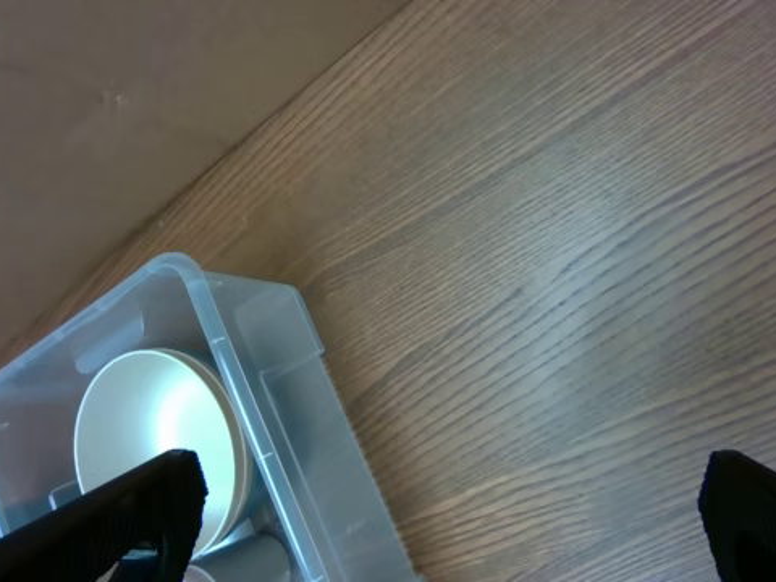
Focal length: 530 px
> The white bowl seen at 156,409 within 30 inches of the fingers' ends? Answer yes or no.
yes
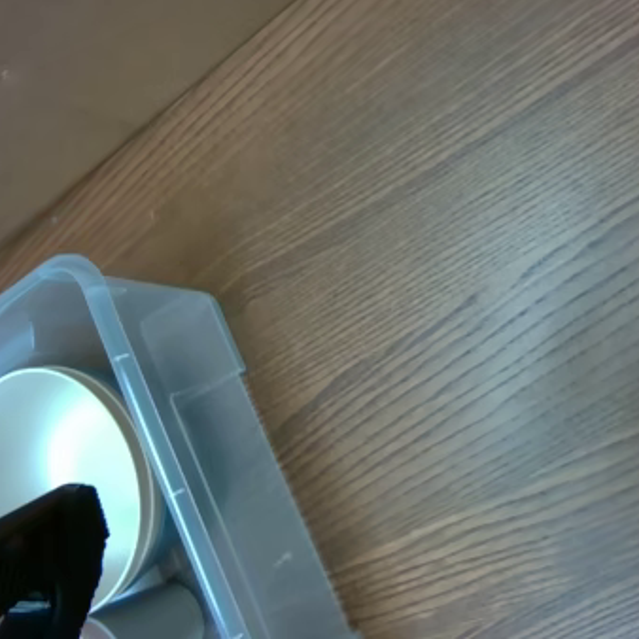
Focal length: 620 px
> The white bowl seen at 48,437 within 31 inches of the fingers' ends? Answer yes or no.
yes
